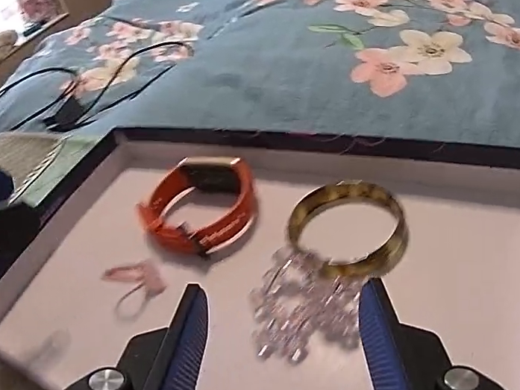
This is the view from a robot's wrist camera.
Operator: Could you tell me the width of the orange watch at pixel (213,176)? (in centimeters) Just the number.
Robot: 6.9
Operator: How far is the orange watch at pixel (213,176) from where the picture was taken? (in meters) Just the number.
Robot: 0.278
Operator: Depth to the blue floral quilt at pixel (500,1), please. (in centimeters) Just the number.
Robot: 63.7
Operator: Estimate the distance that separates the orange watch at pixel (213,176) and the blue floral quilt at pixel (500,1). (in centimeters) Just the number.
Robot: 60.6
